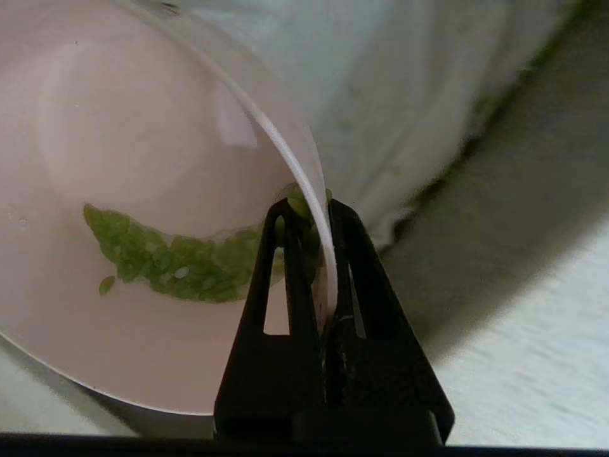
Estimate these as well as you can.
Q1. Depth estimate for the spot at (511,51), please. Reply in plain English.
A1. From the lens, the spot at (511,51) is about 11.7 in away.

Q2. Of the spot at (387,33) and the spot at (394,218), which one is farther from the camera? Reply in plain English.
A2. Of the spot at (394,218) and the spot at (387,33), the more remote from the camera is the spot at (394,218).

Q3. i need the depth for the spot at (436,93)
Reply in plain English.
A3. In camera coordinates, the spot at (436,93) has a depth of 12.4 in.

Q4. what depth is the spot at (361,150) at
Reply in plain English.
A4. The camera sees the spot at (361,150) at a depth of 13.5 in.

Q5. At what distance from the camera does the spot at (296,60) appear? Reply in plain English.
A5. The camera is separated from the spot at (296,60) by 13.1 in.

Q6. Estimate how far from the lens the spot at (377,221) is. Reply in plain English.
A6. The photo places the spot at (377,221) at a depth of 14.3 in.

